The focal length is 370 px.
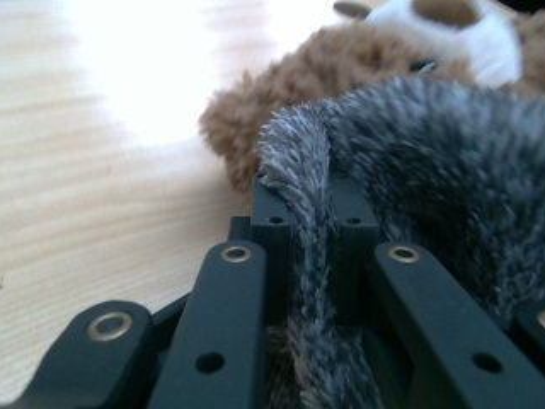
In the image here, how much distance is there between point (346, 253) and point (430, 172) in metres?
0.038

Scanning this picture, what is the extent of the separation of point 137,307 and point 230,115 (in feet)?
0.446

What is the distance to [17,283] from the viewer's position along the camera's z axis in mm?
164

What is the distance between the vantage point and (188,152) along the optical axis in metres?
0.233

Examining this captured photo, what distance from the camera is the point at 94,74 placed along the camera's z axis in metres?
0.272

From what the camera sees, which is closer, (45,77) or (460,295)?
(460,295)

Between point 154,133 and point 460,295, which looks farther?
point 154,133

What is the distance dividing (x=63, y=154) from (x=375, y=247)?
0.205 m

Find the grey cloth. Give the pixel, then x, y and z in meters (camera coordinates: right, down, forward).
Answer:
(460,179), at (0.050, -0.007, 0.097)

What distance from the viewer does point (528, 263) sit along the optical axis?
9.2cm

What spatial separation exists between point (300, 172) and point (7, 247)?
0.156 meters

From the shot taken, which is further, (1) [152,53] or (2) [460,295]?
(1) [152,53]

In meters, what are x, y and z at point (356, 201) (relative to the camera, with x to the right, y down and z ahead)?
(0.021, -0.001, 0.092)

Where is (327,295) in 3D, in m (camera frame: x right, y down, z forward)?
(0.013, 0.021, 0.084)

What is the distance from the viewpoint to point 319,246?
8.7cm

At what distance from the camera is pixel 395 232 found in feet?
0.378

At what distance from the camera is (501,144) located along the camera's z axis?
0.308 feet

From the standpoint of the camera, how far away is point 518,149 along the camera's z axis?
0.092 metres
